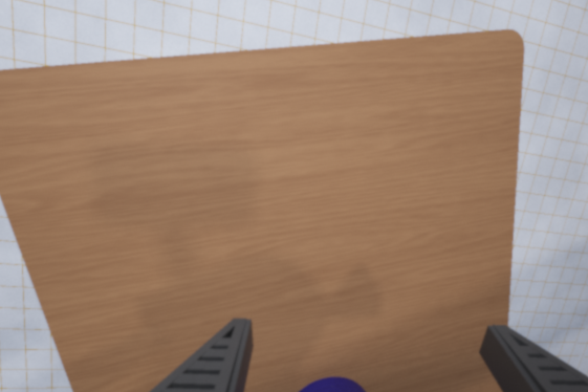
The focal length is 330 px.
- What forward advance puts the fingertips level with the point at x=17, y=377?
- 4.1 cm.
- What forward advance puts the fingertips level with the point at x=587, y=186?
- 13.9 cm.
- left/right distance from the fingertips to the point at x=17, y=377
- Around 17.9 cm left.
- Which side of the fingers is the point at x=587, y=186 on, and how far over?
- Something like 17.2 cm right.
